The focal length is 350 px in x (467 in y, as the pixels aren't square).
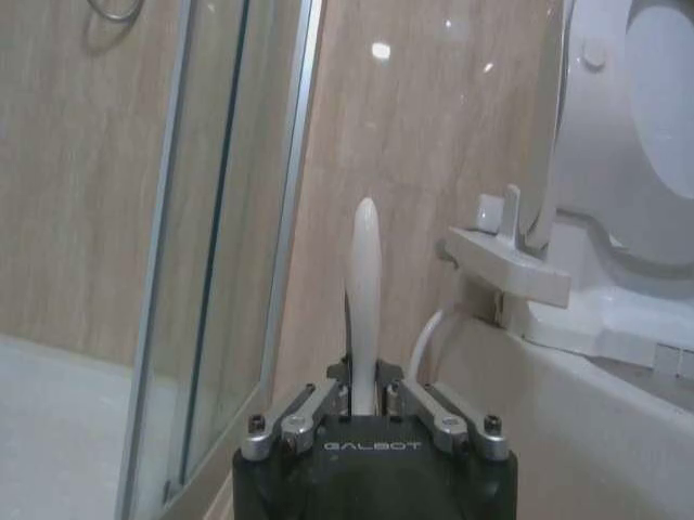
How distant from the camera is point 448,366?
0.618 metres

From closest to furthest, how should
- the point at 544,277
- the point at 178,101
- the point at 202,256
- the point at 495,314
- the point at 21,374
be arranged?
the point at 544,277 → the point at 178,101 → the point at 202,256 → the point at 495,314 → the point at 21,374

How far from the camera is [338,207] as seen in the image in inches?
32.92

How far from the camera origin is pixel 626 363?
466 millimetres

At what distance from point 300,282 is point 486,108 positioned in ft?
1.764

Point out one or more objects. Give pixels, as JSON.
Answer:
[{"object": "toilet brush", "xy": [363, 293]}]

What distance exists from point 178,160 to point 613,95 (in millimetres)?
559

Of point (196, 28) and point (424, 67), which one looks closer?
point (196, 28)

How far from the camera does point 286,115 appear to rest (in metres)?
0.781

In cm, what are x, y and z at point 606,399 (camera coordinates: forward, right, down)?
(32.5, 23.8, 9.4)

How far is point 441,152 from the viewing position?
2.735 feet

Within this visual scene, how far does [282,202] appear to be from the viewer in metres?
0.807

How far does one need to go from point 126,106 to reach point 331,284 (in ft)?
1.920

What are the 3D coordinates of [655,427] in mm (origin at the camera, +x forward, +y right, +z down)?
(286, 250, 100)

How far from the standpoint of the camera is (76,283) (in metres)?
0.829

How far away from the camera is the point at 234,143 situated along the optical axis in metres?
0.471

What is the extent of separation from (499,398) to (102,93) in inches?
38.53

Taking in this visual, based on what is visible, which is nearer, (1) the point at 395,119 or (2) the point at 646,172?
(2) the point at 646,172
